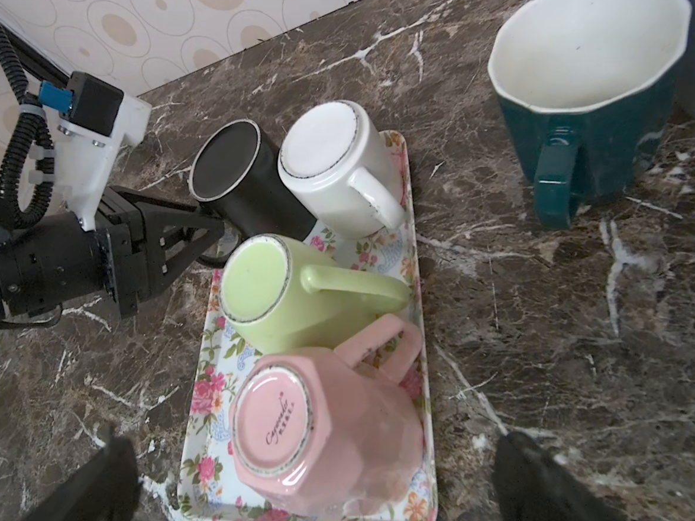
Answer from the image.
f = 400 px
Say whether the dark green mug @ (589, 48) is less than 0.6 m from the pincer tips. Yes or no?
yes
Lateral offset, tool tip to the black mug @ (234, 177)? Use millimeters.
69 to the left
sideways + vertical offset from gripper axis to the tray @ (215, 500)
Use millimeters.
83 to the left / 231 down
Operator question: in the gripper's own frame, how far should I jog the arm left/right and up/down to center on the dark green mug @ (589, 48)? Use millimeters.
161 to the right / 72 up
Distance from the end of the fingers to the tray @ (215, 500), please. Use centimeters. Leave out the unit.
27.8
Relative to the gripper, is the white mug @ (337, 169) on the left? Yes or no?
no
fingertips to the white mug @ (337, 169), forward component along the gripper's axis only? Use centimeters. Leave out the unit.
21.3
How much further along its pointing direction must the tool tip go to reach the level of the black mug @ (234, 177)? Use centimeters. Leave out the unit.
23.9
